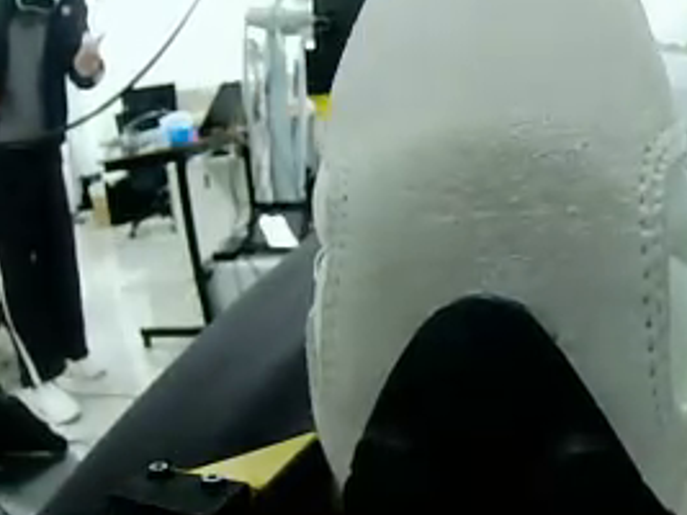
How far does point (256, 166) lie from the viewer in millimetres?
2306

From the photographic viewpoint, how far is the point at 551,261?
6.9 cm

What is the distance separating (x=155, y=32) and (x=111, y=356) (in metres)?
3.768

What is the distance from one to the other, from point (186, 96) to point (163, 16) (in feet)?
2.778

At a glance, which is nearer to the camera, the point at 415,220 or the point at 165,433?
the point at 415,220

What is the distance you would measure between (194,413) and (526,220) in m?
0.158

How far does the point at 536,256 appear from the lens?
7.0cm

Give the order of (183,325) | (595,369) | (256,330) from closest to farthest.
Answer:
(595,369), (256,330), (183,325)

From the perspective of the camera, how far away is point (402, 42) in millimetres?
80

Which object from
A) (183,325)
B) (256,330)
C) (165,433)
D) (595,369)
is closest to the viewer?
(595,369)

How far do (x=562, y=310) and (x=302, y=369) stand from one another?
0.155m

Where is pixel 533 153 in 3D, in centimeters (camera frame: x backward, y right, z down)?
(-7.0, 2.6, -1.4)

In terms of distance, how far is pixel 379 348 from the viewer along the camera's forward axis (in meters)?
0.080

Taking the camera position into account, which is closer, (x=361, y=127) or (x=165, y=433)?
(x=361, y=127)

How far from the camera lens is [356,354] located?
0.082 metres

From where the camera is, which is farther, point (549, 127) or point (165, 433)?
point (165, 433)

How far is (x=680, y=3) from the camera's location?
11.778ft

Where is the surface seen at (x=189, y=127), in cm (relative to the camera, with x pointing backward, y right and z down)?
(-191.6, -58.7, -45.8)

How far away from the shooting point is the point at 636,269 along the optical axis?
0.067 m

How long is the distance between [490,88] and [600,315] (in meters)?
0.036

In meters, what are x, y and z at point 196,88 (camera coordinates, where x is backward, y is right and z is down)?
(-4.840, -1.449, -1.522)

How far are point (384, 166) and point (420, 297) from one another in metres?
0.020

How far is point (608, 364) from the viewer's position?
67 millimetres
